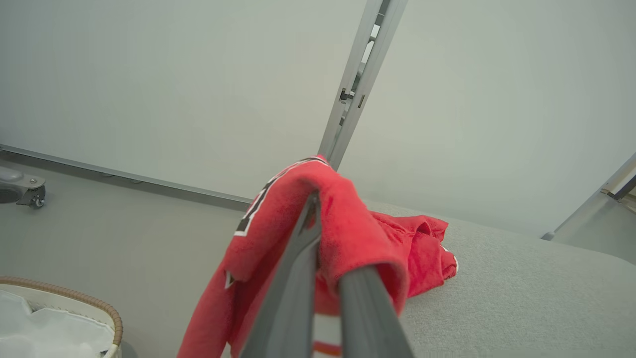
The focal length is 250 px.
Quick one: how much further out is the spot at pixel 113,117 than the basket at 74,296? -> ~265 mm.
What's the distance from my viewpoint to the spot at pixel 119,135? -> ~691 mm.
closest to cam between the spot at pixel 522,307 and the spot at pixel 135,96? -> The spot at pixel 522,307.
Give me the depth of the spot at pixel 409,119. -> ~693 mm.
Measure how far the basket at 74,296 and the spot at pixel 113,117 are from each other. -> ~482 mm.
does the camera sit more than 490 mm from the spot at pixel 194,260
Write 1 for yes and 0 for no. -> 1
